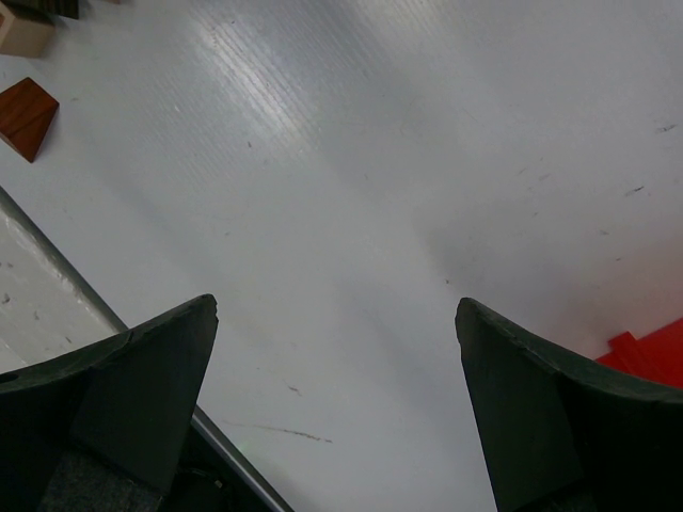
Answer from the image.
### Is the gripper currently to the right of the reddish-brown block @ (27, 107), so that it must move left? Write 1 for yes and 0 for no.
1

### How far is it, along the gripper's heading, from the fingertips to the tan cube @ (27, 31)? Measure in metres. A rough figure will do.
0.20m

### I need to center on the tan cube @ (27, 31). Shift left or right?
Left

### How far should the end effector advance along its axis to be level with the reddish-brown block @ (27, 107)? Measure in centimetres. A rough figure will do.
19cm

